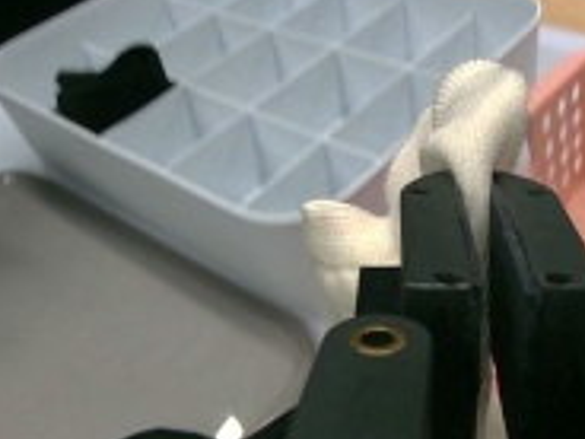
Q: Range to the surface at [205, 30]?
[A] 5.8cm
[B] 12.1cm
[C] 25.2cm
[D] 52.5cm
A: D
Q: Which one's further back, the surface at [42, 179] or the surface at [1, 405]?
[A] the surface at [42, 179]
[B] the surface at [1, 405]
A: A
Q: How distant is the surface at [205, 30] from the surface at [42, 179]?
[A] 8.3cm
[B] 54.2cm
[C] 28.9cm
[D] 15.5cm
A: D
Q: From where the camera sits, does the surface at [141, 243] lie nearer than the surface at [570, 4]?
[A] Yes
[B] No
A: A
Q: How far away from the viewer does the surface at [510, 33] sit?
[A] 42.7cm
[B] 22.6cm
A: A
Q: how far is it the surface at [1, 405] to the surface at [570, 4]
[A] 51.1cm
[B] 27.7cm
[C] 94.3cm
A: A
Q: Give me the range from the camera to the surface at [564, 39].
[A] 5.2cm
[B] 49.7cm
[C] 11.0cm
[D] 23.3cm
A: B
